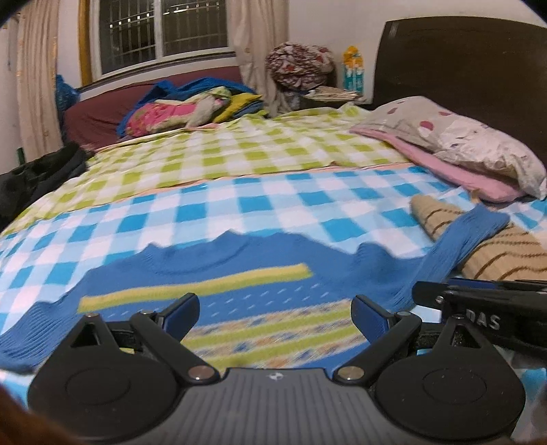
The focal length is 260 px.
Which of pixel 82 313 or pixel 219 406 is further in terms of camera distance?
pixel 82 313

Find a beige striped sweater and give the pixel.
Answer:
(506, 253)

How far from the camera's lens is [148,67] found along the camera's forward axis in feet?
5.178

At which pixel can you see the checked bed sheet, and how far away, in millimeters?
[274, 199], 453 millimeters

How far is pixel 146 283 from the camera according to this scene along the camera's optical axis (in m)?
0.267

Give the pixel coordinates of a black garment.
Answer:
[41,175]

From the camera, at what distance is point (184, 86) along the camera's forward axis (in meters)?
1.554

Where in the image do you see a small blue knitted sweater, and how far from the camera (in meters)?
(239, 274), 0.282 meters

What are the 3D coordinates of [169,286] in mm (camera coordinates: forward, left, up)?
(265, 119, -55)

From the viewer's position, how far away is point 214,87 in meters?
1.586

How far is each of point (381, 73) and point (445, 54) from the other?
18.19 inches

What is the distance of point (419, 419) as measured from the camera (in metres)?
0.038

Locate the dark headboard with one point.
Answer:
(462,62)

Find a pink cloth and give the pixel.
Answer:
[455,168]

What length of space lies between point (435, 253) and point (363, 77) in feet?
5.571

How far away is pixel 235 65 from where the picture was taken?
1.725m

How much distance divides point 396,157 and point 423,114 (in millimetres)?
190

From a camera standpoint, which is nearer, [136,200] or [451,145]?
[136,200]

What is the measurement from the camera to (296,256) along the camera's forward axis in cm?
30.2

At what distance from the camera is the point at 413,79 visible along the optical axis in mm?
929

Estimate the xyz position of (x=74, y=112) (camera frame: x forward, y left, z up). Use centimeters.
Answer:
(145.6, 171.3, 105.9)

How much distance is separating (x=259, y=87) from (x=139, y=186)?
1662 mm

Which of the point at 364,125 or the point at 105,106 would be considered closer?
the point at 364,125
